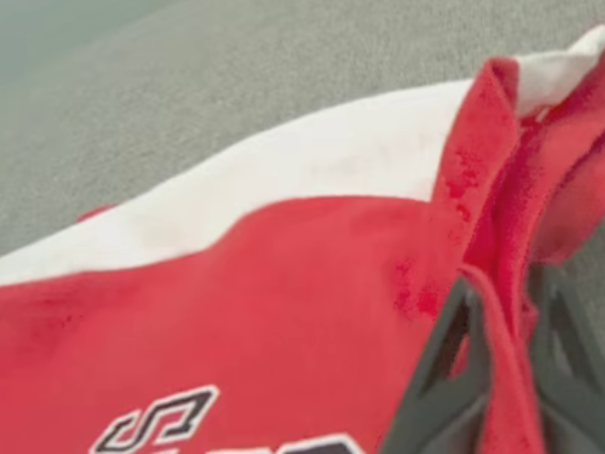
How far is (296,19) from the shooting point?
10.91 inches

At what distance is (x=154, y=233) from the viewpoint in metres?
0.214

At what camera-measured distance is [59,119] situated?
341mm

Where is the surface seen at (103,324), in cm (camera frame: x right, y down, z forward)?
(-5.1, 2.6, 20.4)

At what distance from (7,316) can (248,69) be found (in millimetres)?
114

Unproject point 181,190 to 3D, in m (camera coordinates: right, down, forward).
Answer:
(-0.033, -0.010, 0.216)

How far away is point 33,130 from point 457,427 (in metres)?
0.312

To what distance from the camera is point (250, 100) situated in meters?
0.251

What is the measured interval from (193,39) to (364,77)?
0.393 feet

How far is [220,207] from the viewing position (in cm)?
20.4

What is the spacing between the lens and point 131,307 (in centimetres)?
20.2

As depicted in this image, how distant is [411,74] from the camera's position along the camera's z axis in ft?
0.681

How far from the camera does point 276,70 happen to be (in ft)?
0.837

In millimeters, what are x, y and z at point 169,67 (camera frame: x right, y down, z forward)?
(-52, -65, 312)

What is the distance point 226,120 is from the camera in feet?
0.826
